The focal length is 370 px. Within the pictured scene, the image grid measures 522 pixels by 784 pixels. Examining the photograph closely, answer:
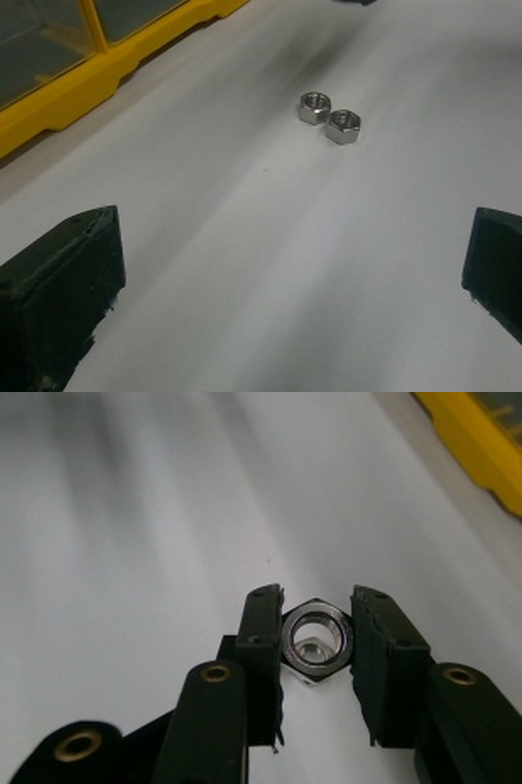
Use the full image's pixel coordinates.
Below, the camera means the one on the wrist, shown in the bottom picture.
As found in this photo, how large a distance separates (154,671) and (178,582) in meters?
0.05

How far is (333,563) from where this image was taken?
207 mm

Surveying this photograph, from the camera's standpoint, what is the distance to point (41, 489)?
0.25 metres

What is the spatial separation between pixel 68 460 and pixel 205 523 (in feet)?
0.38

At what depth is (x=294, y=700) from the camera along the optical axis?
7.10 inches

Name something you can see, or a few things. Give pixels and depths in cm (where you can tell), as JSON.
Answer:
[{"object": "steel hex nut", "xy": [315, 634]}, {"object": "white table", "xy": [93, 595], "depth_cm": 21.7}]

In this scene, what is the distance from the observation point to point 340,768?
0.17 metres

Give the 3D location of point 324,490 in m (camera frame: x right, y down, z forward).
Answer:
(0.040, -0.061, 0.228)

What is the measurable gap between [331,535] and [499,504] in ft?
0.33

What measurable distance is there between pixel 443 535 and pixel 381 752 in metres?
0.12

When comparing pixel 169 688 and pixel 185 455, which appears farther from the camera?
pixel 185 455

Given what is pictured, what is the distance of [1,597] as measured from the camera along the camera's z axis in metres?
0.22

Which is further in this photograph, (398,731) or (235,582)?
(235,582)

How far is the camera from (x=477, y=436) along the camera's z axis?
205 mm

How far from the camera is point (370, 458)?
23.4cm

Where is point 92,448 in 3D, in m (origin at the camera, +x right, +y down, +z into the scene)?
(-0.118, -0.098, 0.263)

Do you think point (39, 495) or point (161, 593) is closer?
point (161, 593)

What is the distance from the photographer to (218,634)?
199 millimetres
